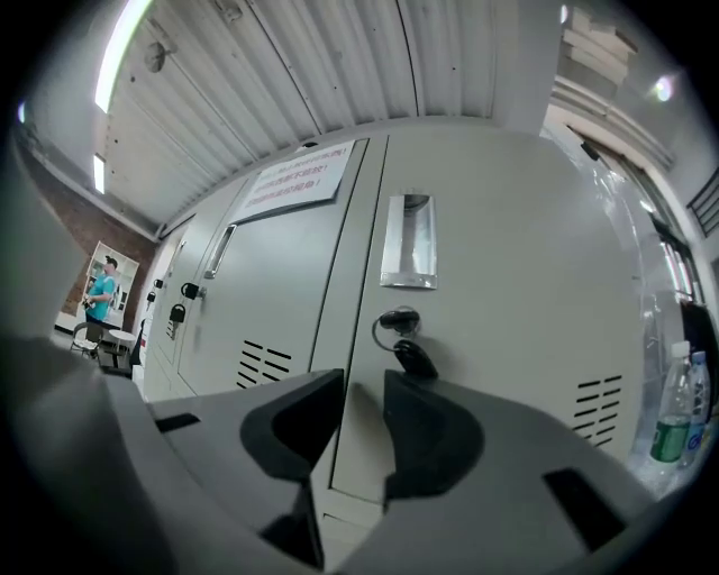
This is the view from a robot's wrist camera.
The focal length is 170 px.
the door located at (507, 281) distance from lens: 10.1 cm
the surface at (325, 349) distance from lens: 12.3 cm
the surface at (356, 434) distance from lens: 9.4 cm
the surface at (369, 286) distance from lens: 13.1 cm
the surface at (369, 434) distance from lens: 9.3 cm
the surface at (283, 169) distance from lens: 26.1 cm
